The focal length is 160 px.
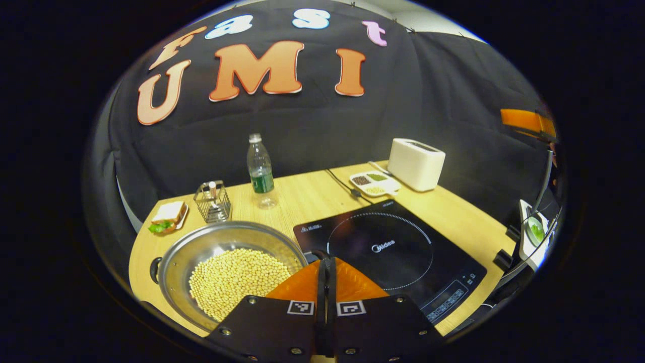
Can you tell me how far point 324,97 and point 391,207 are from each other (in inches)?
21.41

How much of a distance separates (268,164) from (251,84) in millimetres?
386

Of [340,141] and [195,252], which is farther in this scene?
[340,141]

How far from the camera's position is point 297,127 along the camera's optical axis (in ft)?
2.020

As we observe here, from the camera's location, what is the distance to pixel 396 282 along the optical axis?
178 millimetres

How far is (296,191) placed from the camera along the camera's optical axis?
0.505 m

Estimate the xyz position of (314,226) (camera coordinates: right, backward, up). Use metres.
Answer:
(-0.016, -0.298, -0.092)

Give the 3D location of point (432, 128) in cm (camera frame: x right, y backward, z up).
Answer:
(60.8, -69.4, 34.6)

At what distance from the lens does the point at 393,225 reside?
0.291 m

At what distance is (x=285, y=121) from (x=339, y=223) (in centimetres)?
49.6

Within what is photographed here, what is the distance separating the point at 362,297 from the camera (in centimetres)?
7.1

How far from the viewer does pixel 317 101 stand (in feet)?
1.907

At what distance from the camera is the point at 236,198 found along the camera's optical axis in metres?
0.465

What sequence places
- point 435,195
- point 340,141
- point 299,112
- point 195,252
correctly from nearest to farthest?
point 195,252
point 435,195
point 299,112
point 340,141

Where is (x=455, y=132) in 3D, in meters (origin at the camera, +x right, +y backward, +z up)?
(0.703, -0.593, 0.309)

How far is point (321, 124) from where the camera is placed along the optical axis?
64.3cm

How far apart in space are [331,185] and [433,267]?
41.3 centimetres

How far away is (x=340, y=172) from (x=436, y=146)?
0.629m

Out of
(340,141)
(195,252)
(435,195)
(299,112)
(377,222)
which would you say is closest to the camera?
(195,252)

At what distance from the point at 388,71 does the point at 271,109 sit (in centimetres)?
59.6

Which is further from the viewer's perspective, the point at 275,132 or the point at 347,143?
the point at 347,143

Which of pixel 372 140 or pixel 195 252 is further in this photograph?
pixel 372 140

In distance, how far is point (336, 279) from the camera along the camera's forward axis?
0.314ft
